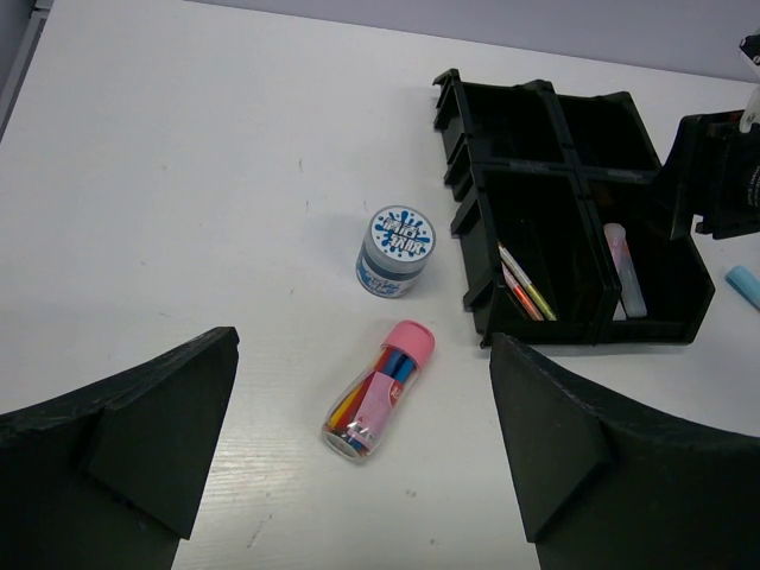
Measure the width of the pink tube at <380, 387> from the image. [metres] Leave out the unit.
0.04
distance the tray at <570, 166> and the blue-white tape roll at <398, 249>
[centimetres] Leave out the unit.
23
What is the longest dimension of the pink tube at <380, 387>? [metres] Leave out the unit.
0.13
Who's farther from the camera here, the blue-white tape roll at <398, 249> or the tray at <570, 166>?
tray
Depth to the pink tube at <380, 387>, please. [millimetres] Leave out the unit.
384
